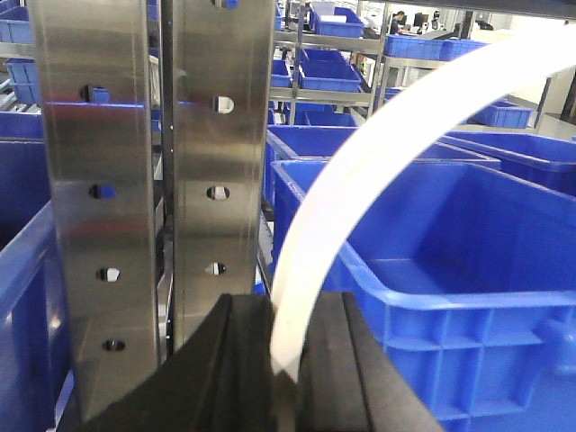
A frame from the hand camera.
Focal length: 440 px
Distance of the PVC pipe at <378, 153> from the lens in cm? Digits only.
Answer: 9.1
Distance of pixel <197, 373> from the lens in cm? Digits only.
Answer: 8.1
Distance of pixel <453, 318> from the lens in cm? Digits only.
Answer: 25.3
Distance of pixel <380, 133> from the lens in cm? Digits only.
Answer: 9.2
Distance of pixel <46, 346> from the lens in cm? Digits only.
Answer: 27.7
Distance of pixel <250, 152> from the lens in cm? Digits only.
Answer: 23.2
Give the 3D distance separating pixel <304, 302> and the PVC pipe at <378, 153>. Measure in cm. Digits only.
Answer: 3.5
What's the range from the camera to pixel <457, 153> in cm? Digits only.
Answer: 81.4
